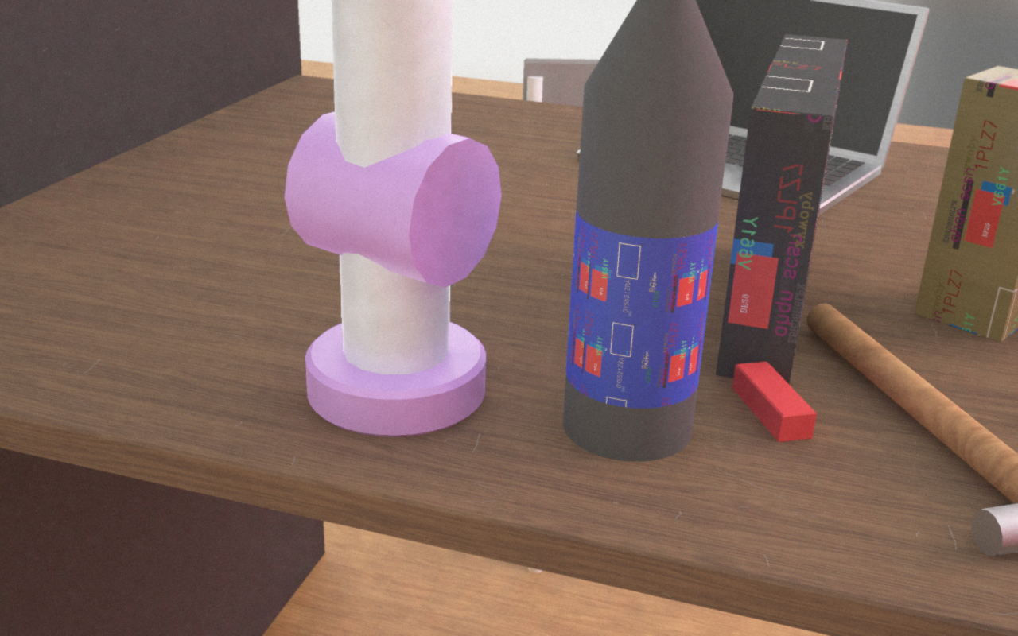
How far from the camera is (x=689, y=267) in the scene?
0.655 metres

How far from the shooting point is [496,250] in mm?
1029

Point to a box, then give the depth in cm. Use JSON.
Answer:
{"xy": [780, 203], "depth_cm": 75.0}

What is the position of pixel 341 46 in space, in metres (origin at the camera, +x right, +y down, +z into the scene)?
(-0.100, -0.162, 0.649)

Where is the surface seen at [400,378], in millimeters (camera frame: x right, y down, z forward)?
(-72, 40, 726)

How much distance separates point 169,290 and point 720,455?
486 millimetres

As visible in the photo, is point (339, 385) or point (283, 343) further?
point (283, 343)

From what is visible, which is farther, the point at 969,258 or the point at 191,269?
the point at 191,269

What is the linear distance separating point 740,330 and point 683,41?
25.8 cm

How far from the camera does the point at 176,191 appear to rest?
1.146 m

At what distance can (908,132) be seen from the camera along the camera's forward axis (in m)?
4.833

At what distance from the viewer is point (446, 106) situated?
26.59 inches

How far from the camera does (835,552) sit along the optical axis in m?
0.628

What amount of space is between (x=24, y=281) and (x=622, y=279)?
0.554 metres

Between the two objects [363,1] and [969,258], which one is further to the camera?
[969,258]

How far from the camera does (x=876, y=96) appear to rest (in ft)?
4.193

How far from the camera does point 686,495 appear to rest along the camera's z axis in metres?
0.674

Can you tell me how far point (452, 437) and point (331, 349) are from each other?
4.28 inches
